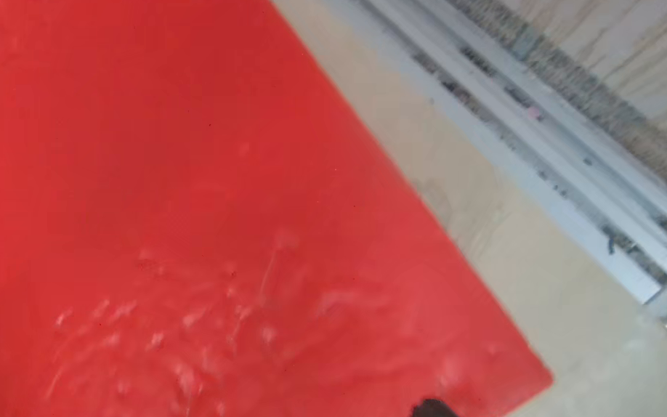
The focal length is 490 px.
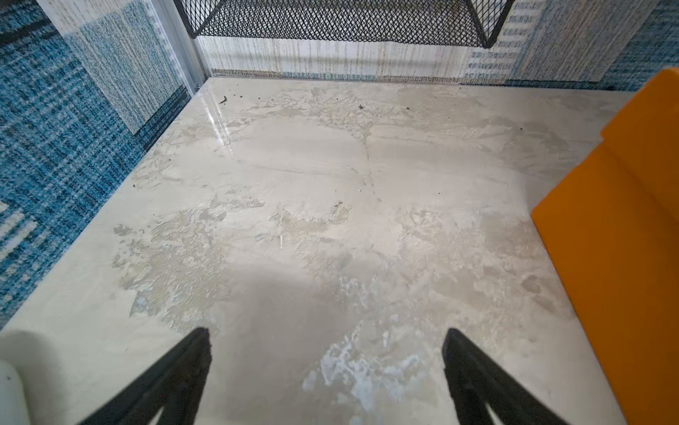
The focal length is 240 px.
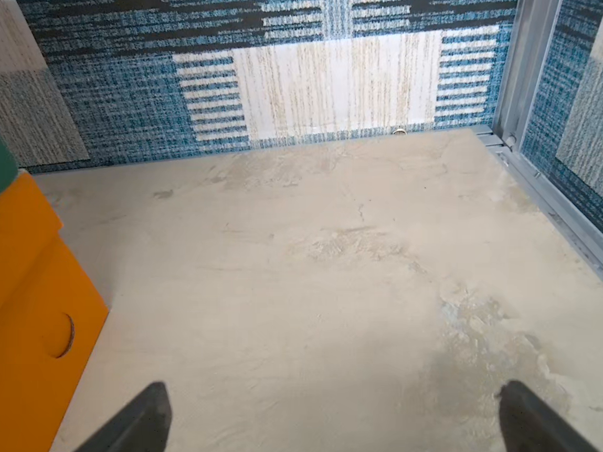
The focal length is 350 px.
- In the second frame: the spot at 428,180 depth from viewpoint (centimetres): 24.1
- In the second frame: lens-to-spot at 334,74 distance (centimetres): 37.7
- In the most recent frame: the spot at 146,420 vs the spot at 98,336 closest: spot at 146,420
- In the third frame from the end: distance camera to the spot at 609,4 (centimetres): 30.6
